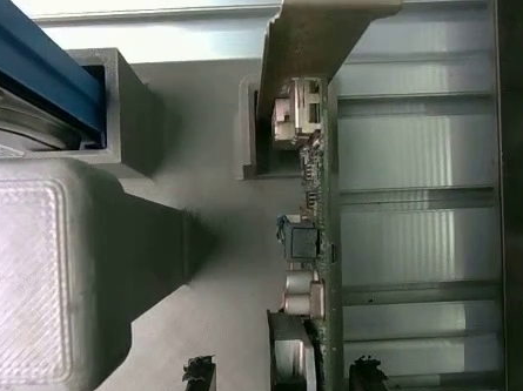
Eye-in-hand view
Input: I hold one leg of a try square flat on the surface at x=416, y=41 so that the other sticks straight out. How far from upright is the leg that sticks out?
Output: about 0°
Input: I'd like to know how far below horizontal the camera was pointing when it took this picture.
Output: about 86°
